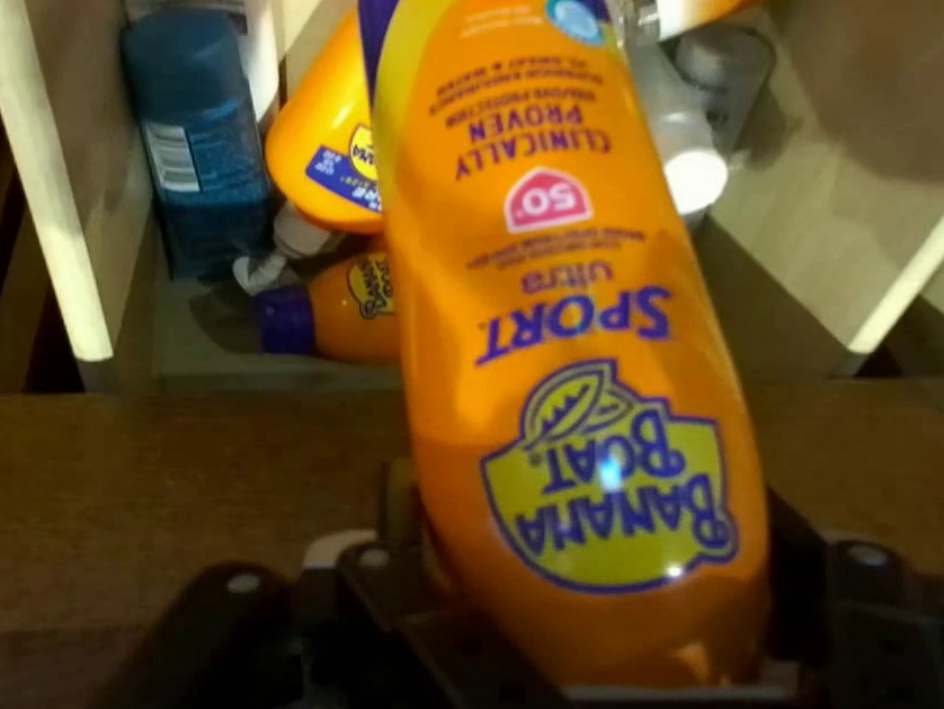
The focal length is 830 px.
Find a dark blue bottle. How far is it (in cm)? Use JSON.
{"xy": [202, 133], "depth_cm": 34.0}
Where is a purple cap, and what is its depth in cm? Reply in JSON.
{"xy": [287, 320], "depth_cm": 38.8}
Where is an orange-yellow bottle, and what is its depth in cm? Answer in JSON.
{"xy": [321, 141], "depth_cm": 35.1}
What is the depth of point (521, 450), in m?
0.133
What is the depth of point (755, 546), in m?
0.129
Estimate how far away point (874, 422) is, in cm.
29.1
